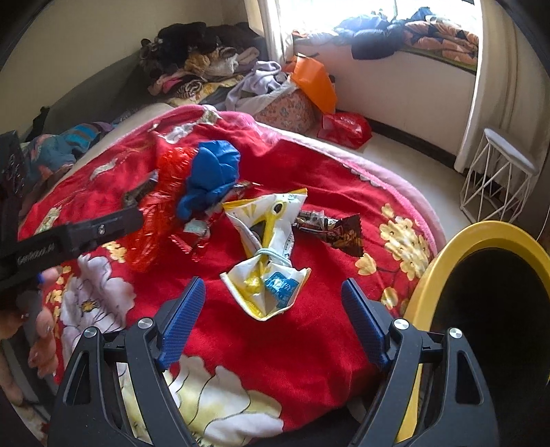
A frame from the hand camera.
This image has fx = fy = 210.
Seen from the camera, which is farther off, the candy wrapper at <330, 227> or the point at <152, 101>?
the point at <152, 101>
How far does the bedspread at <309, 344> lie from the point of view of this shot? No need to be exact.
12 centimetres
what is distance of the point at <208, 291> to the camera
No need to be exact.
15 centimetres
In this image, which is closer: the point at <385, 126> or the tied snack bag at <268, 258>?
the tied snack bag at <268, 258>
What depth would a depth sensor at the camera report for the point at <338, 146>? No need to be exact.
121 centimetres
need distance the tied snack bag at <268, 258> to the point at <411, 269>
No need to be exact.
12 centimetres
